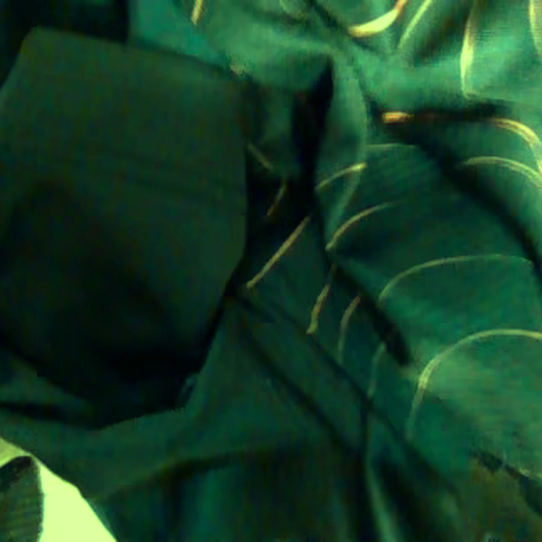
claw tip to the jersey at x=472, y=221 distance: 7 cm
